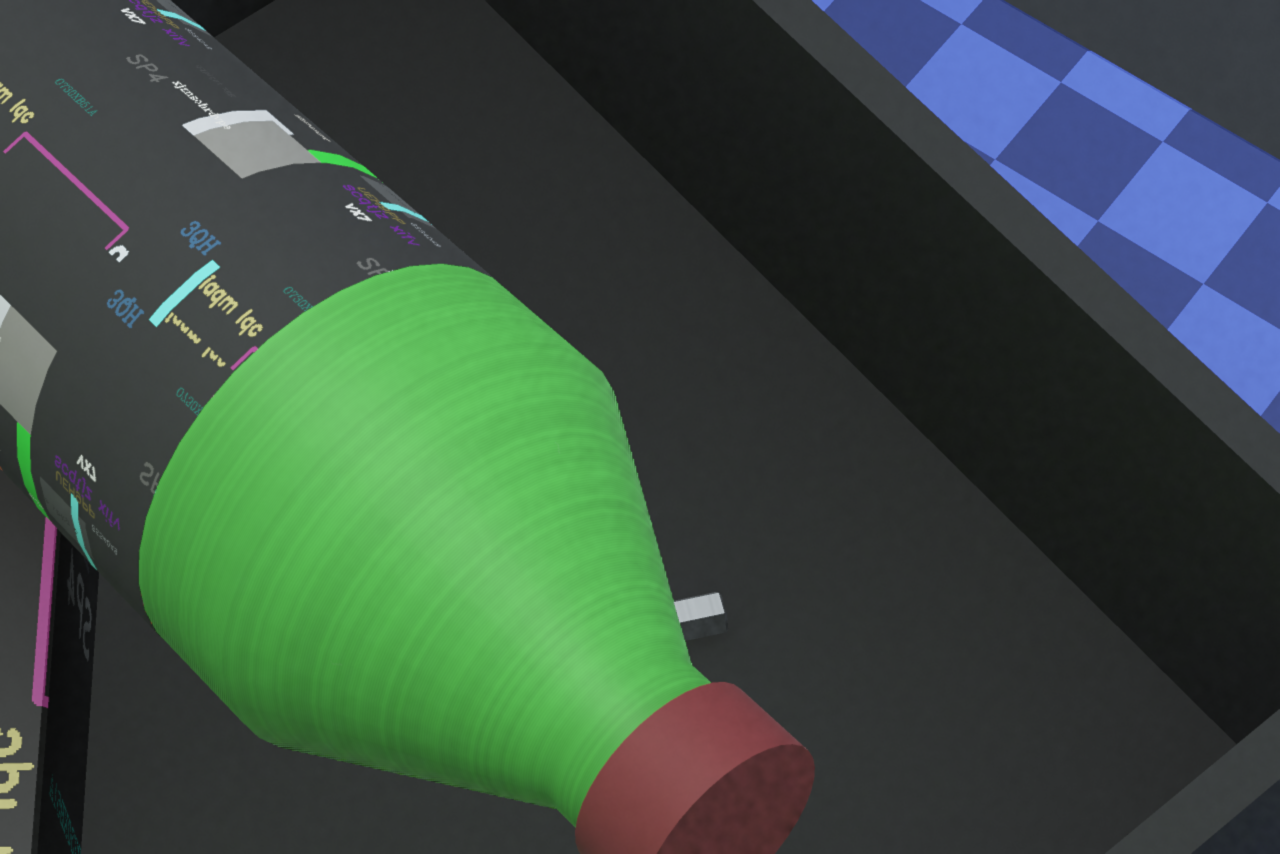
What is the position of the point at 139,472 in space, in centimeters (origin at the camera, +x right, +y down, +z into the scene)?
(-6.7, 0.6, 39.5)

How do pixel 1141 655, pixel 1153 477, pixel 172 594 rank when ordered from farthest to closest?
pixel 1141 655
pixel 1153 477
pixel 172 594

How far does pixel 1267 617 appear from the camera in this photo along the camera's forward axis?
46.4 centimetres

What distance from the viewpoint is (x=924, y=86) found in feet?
1.873

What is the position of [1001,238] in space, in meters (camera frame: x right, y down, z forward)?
(0.057, -0.030, 0.464)

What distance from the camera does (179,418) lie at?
0.392 metres

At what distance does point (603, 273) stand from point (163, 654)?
10.8 centimetres

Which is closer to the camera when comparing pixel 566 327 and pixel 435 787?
pixel 435 787

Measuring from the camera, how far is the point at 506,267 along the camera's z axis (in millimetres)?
544

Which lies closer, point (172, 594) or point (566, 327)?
point (172, 594)

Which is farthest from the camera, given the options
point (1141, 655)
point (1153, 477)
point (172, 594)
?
point (1141, 655)

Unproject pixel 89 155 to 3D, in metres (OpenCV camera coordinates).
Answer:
(-0.077, -0.038, 0.414)

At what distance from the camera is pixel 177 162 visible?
1.351 feet

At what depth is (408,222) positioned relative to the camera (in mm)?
416

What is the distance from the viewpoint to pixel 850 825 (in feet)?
1.604

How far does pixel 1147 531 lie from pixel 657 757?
0.139m

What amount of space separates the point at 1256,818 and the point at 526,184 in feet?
0.646

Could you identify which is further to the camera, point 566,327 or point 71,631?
point 566,327

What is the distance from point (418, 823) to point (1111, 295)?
0.468ft

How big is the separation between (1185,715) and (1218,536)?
0.050 m

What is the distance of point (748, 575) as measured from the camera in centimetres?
51.2

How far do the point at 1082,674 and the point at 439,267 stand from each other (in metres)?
0.156

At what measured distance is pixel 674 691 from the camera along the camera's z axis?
1.242ft
